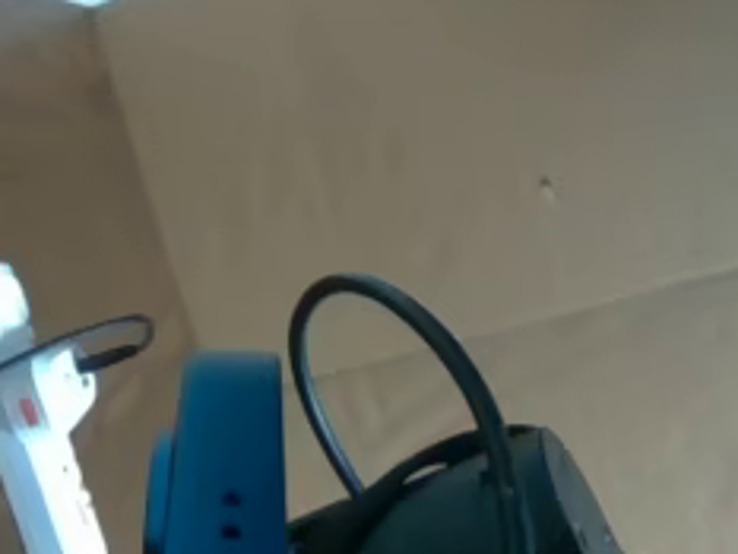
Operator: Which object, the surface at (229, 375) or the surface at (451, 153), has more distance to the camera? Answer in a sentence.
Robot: Looking at the surface at (229, 375) and the surface at (451, 153), the one further back is the surface at (451, 153).
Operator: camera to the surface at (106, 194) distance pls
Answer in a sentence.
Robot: The distance between the lens and the surface at (106, 194) is 88.4 cm.
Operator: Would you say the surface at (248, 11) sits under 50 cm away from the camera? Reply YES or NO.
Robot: NO
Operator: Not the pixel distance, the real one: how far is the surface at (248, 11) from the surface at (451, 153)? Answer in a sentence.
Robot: distance from the surface at (248, 11) to the surface at (451, 153) is roughly 23.1 cm
